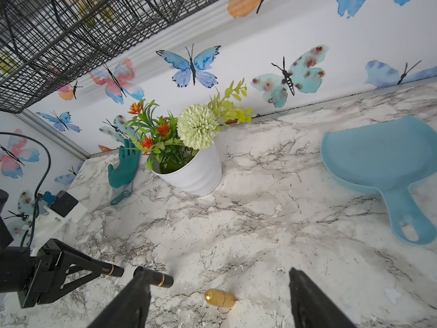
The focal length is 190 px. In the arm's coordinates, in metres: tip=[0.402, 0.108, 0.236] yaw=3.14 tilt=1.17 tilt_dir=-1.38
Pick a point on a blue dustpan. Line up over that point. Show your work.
Blue dustpan: at (382, 156)
Going straight down, the gripper lands at: (285, 317)
Offset right in the picture ≈ 0.184 m
Offset up in the picture ≈ 0.181 m
Picture right, in the arm's axes = (cos(yaw), sin(yaw)) = (cos(3.14), sin(3.14)) = (-1.000, 0.002)
Picture up, in the arm's axes = (-sin(yaw), cos(yaw)) = (-0.002, -1.000)
Move = offset right × picture right + offset up × picture up = 0.184 × (-1.000, 0.002) + 0.181 × (-0.002, -1.000) = (-0.184, -0.181) m
New position = tip + move = (0.402, 0.108) + (-0.184, -0.181) = (0.218, -0.073) m
Length of the move = √((-0.184)² + (-0.181)²) = 0.258 m
Lined up to begin with (within 0.02 m)? 0.258 ≥ 0.02, so no
